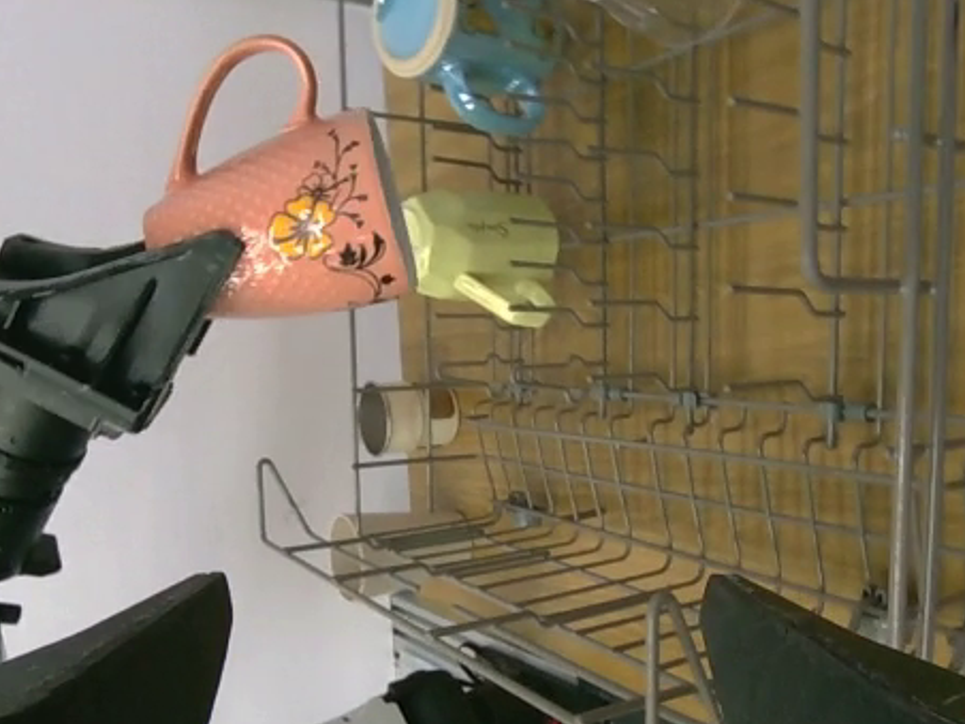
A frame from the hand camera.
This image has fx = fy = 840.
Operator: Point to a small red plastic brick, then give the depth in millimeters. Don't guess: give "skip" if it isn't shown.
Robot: skip
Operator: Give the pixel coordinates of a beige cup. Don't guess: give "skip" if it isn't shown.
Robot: (408, 421)
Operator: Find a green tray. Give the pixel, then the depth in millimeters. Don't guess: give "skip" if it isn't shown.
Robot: skip
